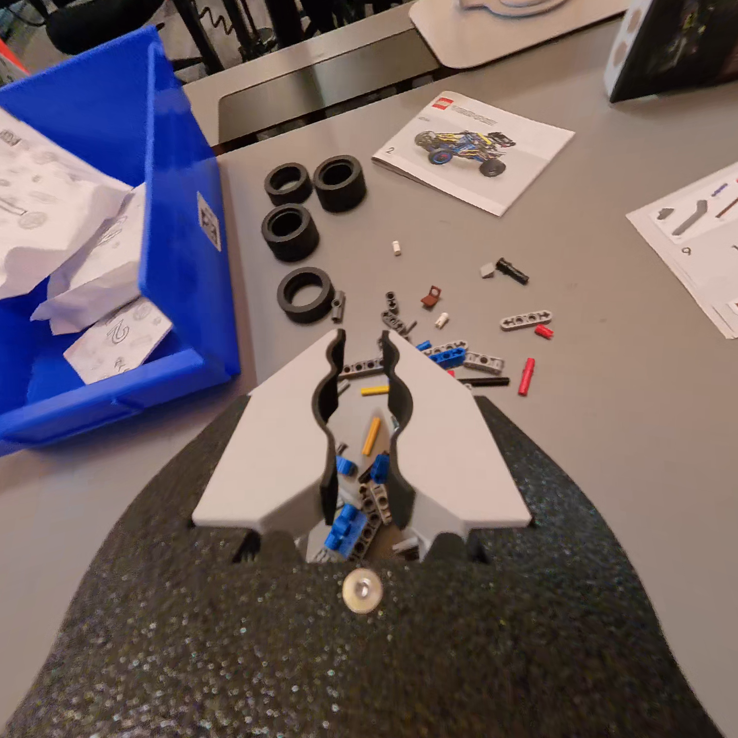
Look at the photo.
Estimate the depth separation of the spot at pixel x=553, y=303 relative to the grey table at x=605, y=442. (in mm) 37
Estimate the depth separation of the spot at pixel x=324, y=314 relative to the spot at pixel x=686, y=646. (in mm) 102
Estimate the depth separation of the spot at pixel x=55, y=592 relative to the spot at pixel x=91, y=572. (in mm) 142
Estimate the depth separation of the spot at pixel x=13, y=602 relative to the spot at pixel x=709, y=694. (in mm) 67
